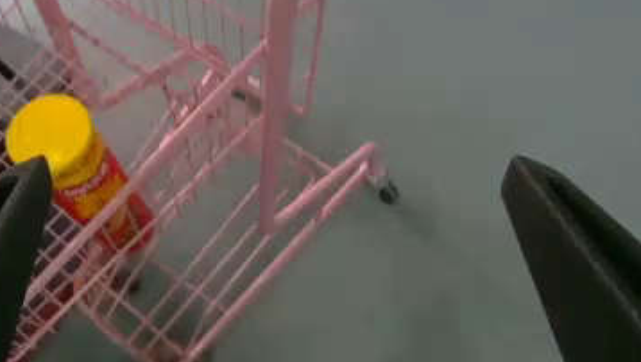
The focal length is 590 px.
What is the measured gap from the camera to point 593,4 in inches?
55.09

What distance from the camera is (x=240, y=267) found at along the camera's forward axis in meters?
1.158

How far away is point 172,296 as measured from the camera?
1.147 meters

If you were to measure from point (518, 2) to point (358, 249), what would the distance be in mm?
667

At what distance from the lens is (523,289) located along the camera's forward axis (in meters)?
1.196

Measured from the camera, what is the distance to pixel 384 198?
1.235 metres

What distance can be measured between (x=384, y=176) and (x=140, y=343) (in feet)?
1.905

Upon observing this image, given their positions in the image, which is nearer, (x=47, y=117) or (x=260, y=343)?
(x=47, y=117)

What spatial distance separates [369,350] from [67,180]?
828 mm

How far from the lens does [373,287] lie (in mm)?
1197

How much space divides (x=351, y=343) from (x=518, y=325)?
31.1 cm

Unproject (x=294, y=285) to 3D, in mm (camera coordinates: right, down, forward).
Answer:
(-56, 215, 1192)

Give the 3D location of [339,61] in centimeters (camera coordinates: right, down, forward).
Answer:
(3.6, -26.6, 137.2)

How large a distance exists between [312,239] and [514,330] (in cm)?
41.5

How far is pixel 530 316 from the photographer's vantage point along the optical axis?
1.177 m

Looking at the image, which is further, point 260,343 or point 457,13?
point 457,13

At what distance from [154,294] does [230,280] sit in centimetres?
15.8

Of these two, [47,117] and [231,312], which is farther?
[231,312]

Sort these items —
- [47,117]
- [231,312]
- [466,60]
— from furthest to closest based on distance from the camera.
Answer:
[466,60] > [231,312] > [47,117]

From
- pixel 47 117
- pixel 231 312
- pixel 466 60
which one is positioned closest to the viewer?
pixel 47 117

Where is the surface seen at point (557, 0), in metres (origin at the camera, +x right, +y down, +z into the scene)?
(0.508, -0.391, 1.404)

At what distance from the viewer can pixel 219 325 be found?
1.093 metres

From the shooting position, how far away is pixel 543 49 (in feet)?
4.492
